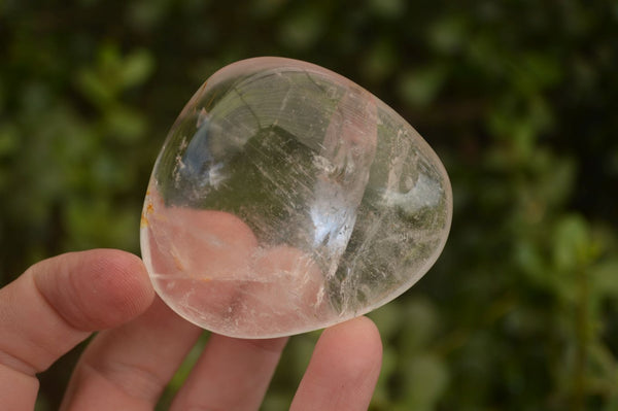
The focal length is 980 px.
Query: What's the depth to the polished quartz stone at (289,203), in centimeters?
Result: Close to 22 cm.
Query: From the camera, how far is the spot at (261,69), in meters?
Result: Close to 0.23 m.
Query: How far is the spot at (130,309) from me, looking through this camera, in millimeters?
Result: It's 220 mm away.
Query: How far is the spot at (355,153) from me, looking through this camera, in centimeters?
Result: I'd estimate 22 cm.
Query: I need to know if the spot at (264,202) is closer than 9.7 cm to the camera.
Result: No.
